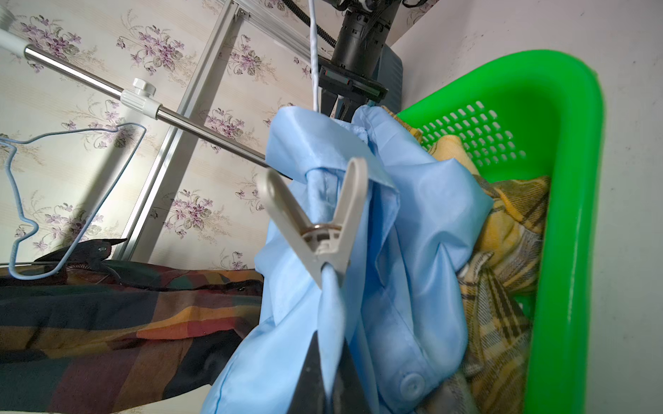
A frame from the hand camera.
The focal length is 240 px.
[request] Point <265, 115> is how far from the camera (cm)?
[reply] 71.2 centimeters.
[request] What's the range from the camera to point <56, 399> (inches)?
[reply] 8.0 inches.
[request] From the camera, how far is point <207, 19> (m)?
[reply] 0.650 meters.
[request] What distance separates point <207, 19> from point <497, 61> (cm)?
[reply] 77.0 centimeters.
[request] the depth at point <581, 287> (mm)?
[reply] 92 millimeters.
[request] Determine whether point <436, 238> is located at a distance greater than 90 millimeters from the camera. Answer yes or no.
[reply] Yes.
